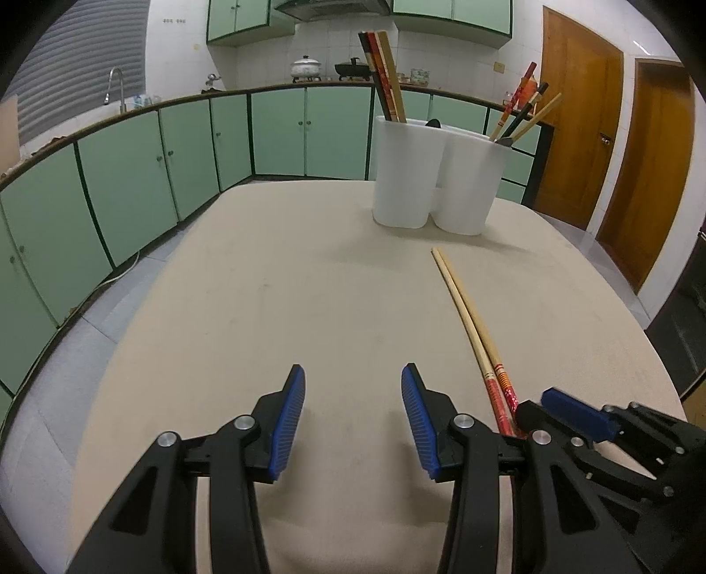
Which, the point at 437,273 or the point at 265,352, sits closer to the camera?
the point at 265,352

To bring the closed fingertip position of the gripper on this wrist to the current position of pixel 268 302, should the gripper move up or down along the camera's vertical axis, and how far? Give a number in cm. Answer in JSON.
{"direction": "up", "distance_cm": 3.3}

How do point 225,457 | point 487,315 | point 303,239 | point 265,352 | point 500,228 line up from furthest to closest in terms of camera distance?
point 500,228, point 303,239, point 487,315, point 265,352, point 225,457

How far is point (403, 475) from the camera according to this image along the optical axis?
115mm

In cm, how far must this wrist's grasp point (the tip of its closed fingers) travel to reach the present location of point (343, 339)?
5.1

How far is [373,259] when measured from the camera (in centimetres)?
25.1

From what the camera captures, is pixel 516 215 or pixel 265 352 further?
pixel 516 215

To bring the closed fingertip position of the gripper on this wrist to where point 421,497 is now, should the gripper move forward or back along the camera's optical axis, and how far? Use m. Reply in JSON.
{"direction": "back", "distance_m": 0.025}

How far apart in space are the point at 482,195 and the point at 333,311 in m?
0.218

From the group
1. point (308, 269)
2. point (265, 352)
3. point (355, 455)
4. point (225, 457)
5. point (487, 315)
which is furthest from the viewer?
point (308, 269)

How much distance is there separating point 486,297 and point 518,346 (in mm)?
57

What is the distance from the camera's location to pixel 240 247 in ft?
0.851

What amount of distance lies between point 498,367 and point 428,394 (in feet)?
0.313

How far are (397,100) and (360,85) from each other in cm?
162.6

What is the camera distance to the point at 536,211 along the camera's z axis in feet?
6.345

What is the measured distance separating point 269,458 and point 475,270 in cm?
24.9

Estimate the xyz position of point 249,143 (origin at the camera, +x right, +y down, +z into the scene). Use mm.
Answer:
(-803, -1217, 1726)

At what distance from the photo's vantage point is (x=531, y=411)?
0.120 m

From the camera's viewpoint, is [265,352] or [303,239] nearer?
[265,352]

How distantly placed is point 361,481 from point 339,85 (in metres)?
1.928

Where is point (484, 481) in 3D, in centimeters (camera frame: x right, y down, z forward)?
(3.4, 4.7, 5.3)

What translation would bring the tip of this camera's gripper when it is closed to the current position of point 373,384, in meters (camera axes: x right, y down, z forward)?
(0.013, 0.015, 0.026)

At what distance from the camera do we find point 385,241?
27.8cm

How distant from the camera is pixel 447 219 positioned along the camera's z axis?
300 millimetres

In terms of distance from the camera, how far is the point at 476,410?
0.143 m

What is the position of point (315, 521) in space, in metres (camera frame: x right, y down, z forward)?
(-0.018, 0.104, 0.095)

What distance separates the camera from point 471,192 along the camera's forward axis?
0.872ft
